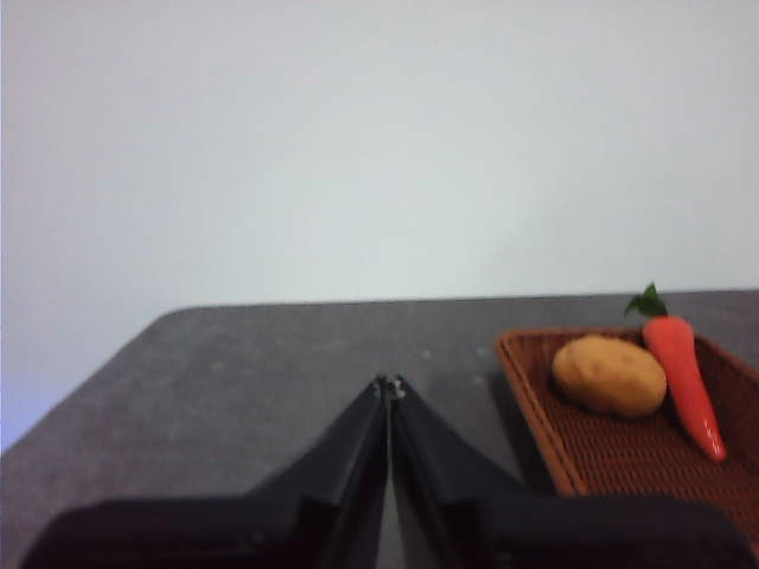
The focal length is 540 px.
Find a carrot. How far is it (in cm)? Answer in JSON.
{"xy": [668, 334], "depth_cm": 47.4}
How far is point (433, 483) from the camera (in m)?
0.082
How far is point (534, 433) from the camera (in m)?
0.364
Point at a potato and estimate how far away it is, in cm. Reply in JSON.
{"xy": [607, 373], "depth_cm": 43.8}
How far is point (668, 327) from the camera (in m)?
0.480
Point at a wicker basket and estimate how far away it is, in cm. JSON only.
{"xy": [594, 453], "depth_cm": 41.2}
